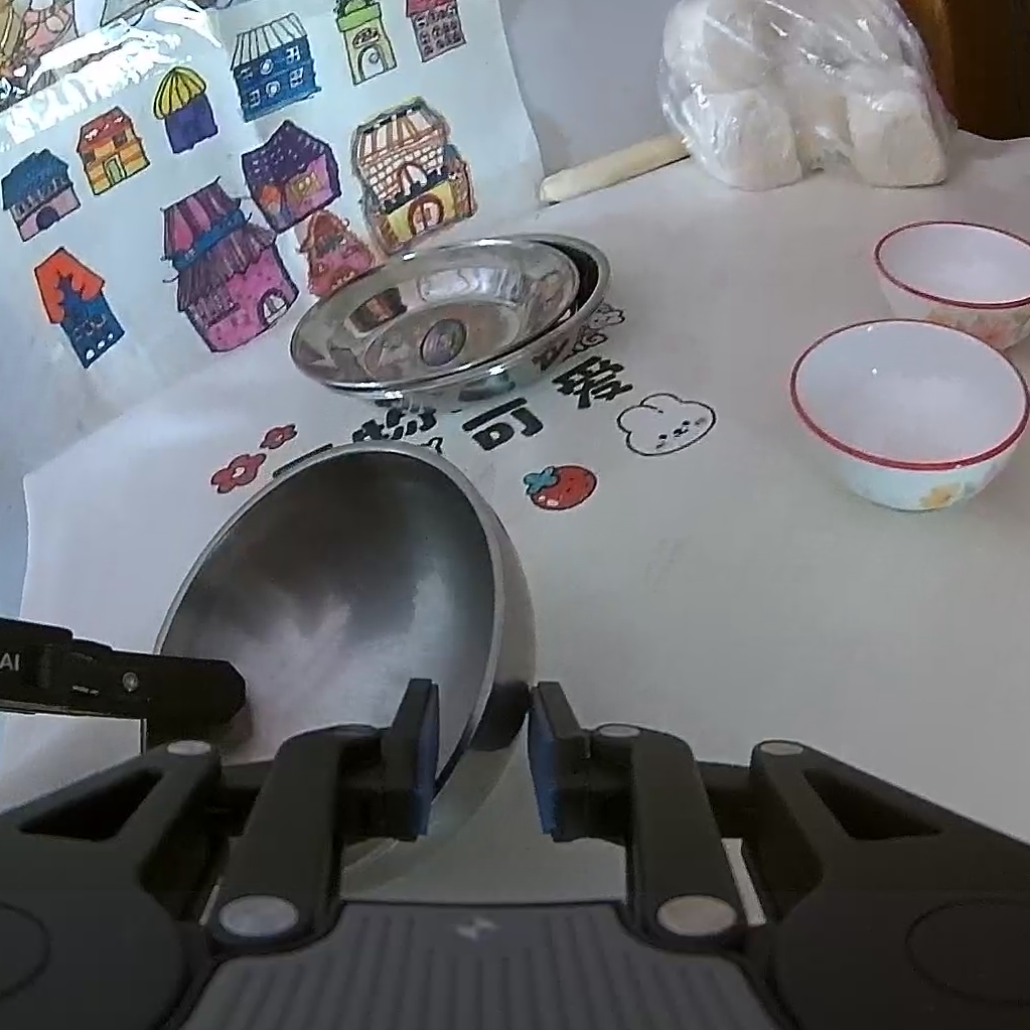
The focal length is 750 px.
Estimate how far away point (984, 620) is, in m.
0.20
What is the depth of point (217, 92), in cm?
40.0
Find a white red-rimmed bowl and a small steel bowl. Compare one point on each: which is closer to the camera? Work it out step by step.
White red-rimmed bowl: at (913, 413), depth ≈ 25.7 cm
Small steel bowl: at (438, 312), depth ≈ 43.0 cm
Depths: 25.7 < 43.0
Answer: white red-rimmed bowl
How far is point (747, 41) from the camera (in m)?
0.40
